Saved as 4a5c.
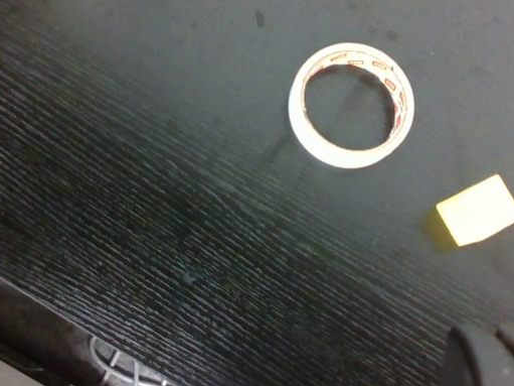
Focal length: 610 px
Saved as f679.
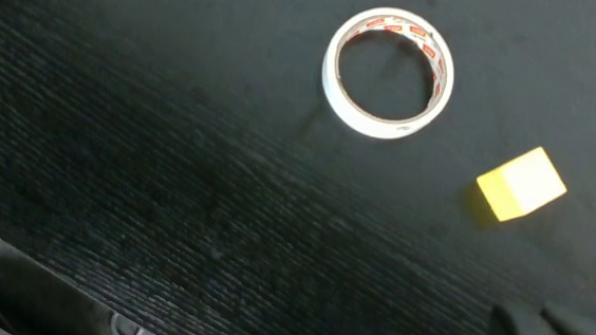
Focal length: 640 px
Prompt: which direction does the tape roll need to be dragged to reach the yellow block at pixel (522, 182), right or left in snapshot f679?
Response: right

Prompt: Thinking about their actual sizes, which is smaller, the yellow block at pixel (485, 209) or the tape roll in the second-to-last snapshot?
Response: the yellow block

